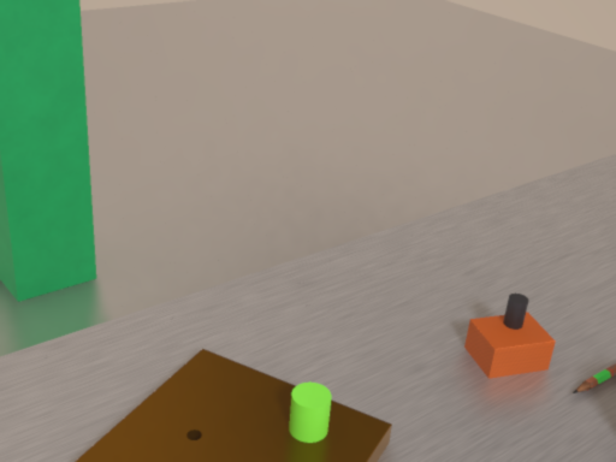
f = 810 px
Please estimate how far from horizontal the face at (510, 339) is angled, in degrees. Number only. 1
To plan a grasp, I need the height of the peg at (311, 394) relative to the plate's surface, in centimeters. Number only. 3.3
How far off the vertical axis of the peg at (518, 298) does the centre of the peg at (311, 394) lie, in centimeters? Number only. 23.8
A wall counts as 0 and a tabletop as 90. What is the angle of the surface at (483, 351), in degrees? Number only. 0
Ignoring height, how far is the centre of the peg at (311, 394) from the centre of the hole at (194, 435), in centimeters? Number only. 8.7
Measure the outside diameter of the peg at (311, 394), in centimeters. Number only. 3.0
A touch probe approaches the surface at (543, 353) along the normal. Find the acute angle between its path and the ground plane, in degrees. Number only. 0
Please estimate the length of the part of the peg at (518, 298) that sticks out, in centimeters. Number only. 2.8
